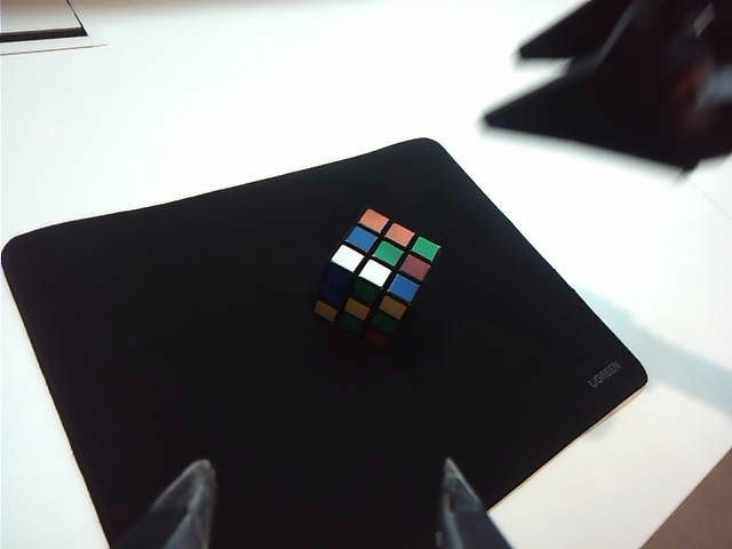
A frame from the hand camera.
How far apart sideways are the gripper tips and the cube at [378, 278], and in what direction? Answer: right: 0.009 meters
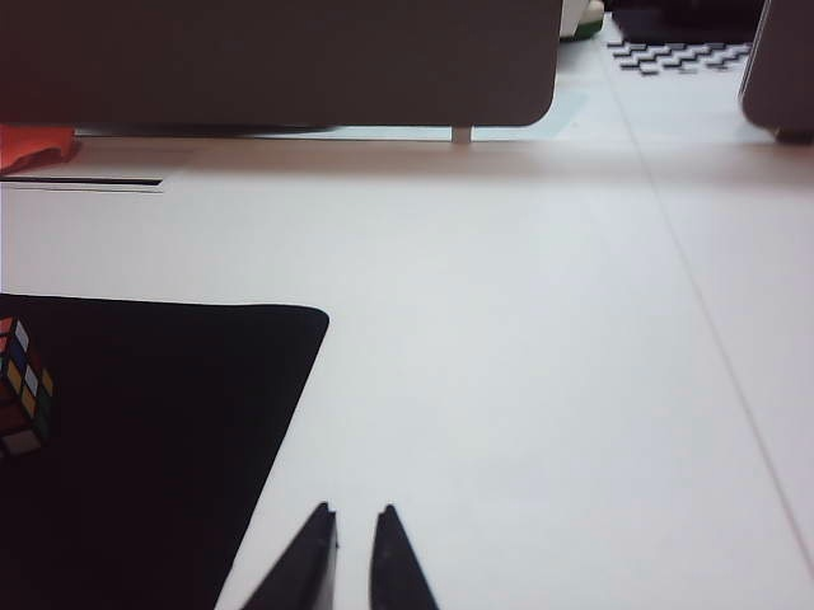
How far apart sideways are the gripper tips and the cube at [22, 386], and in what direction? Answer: left: 0.211 meters
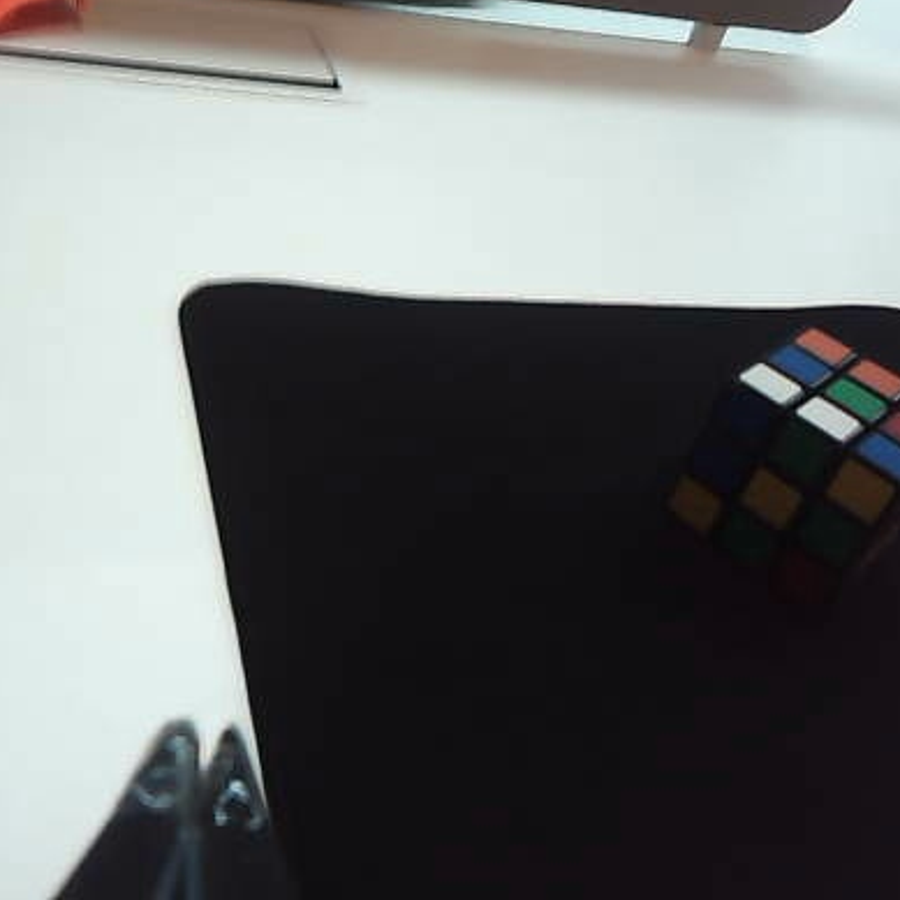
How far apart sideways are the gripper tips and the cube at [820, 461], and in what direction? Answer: right: 0.161 meters
